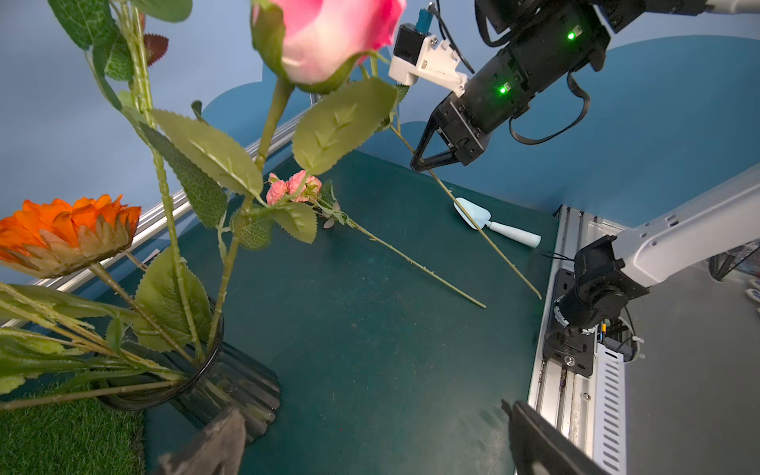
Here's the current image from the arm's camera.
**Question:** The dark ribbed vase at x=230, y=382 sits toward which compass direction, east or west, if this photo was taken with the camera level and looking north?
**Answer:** west

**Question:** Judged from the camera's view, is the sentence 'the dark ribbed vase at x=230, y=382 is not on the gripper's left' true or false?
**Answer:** false

